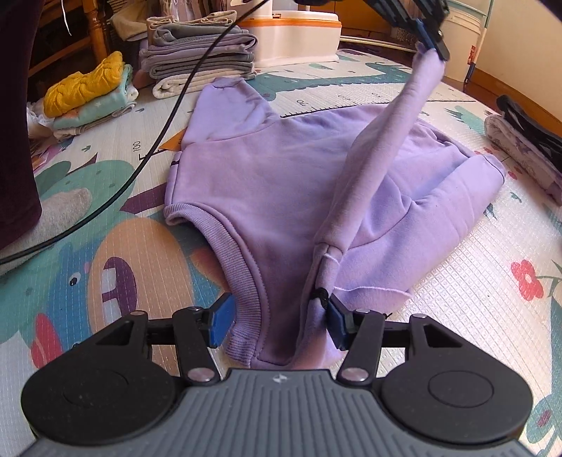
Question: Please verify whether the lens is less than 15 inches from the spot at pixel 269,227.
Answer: Yes.

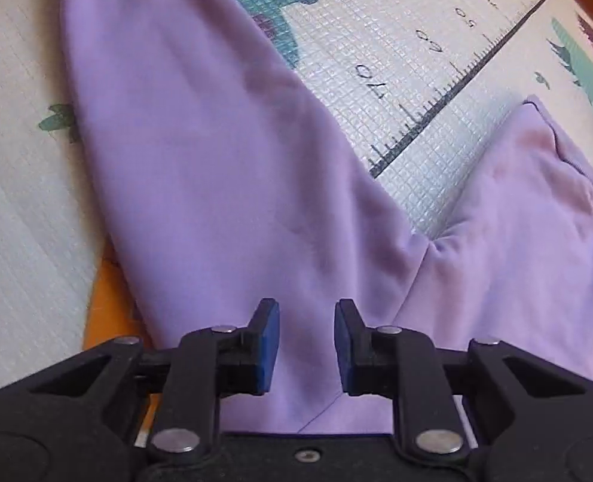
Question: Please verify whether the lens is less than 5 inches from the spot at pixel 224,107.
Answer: No.

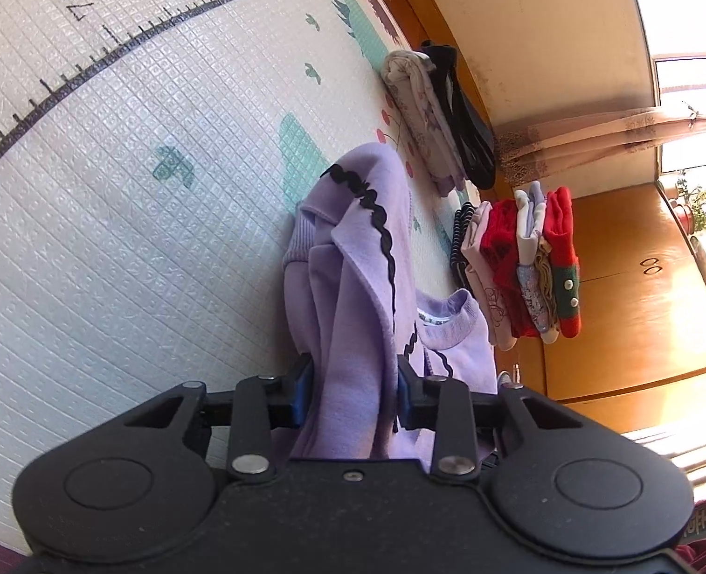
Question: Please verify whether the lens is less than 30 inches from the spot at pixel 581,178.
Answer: No.

